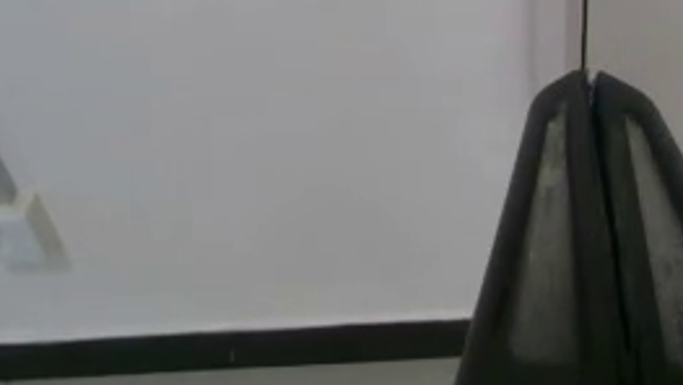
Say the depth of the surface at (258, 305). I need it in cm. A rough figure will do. Somewhere near 112 centimetres.
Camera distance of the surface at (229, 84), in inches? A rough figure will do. It's about 35 inches away.
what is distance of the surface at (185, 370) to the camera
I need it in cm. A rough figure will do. About 121 centimetres.
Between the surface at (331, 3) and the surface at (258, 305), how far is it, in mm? Somewhere around 447 millimetres.
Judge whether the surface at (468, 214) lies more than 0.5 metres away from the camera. Yes.
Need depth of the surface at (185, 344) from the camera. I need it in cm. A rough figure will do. I'd say 117 centimetres.
